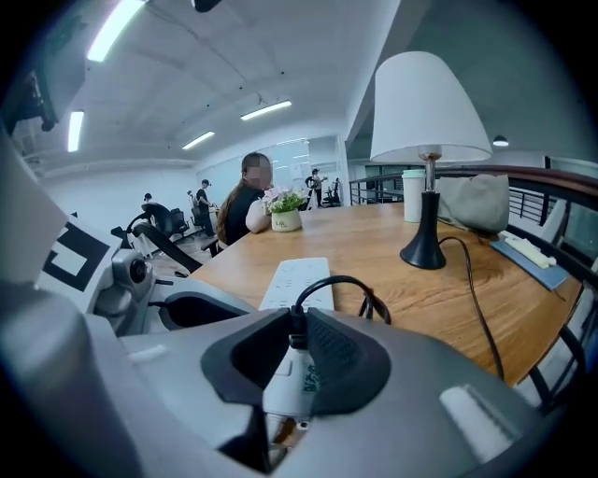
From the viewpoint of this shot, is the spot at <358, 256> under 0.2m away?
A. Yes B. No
B. No
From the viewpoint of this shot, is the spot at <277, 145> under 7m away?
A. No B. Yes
B. Yes
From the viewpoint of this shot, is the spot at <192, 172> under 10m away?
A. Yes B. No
A. Yes
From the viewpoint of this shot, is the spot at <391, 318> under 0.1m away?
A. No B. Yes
A. No
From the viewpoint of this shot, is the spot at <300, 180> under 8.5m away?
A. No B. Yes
B. Yes
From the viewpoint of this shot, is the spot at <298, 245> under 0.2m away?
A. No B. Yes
A. No
